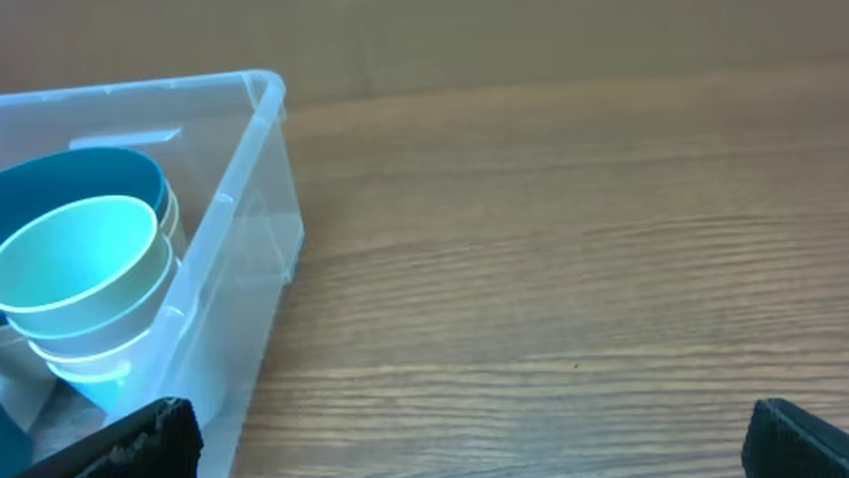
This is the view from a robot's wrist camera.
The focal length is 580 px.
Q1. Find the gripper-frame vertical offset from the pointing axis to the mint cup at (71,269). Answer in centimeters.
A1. 8.2 centimeters down

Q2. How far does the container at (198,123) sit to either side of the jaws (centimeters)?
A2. 21.5 centimeters to the left

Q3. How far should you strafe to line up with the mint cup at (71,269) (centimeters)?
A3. 21.5 centimeters to the left

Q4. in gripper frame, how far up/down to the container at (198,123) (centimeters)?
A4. 4.8 centimeters down

